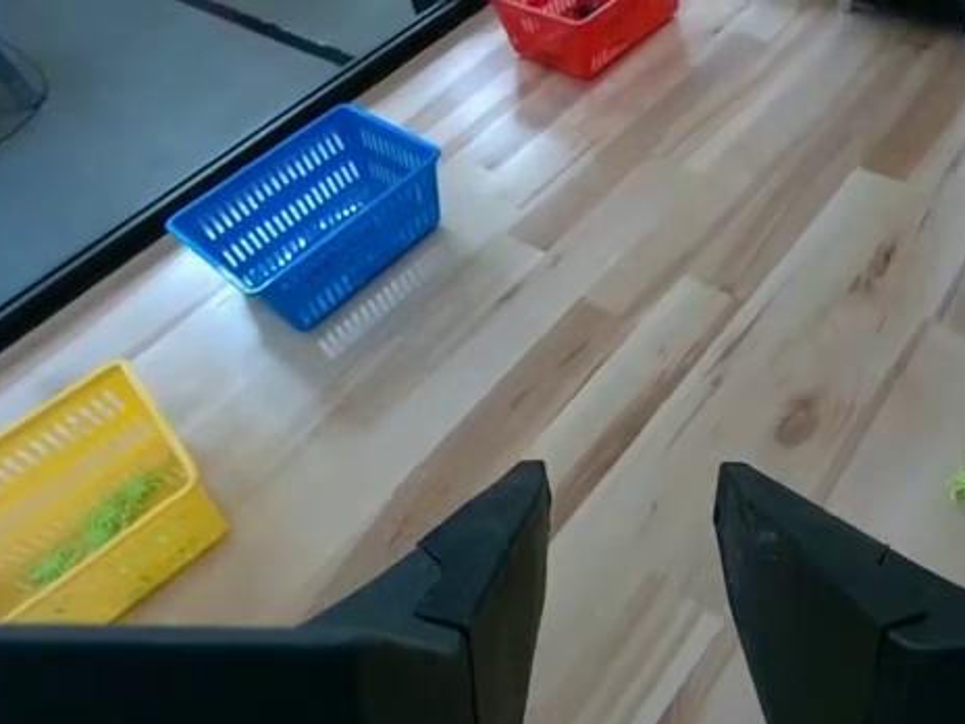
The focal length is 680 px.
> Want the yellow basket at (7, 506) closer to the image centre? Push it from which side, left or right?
left
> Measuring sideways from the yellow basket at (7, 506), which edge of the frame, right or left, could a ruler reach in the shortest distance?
left
